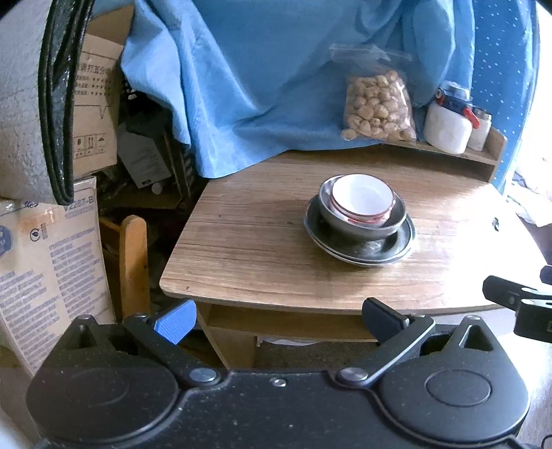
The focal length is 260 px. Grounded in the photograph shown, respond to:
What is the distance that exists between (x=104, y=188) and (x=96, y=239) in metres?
0.323

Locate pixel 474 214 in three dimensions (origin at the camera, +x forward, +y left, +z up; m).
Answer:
(0.427, -0.412, 0.047)

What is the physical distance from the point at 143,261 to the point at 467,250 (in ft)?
1.811

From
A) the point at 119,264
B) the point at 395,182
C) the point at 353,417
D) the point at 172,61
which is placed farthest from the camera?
the point at 395,182

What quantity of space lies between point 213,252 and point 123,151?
1.142 ft

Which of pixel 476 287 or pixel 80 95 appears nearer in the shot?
pixel 80 95

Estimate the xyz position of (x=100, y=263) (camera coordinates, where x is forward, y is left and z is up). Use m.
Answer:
(0.334, 0.278, -0.042)

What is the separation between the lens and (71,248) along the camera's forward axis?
274 millimetres

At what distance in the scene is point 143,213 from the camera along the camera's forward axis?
51.2 centimetres

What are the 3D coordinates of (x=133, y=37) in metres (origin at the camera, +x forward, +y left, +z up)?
(0.262, 0.225, 0.310)

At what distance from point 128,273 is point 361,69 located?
58.7 centimetres

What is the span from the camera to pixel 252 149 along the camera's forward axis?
0.543 metres

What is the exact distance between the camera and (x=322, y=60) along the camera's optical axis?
456 millimetres

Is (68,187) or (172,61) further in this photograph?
(172,61)

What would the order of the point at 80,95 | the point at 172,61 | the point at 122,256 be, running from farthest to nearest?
1. the point at 122,256
2. the point at 172,61
3. the point at 80,95

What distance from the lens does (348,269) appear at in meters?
0.338

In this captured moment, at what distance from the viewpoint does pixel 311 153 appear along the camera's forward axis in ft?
1.897

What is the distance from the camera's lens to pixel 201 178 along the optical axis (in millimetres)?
489

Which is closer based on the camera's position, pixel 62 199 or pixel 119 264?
pixel 62 199

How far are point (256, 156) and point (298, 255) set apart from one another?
0.944 feet

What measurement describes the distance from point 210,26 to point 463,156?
2.035 ft

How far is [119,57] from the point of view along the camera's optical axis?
0.857 ft

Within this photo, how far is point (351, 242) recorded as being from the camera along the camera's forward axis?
0.332 metres
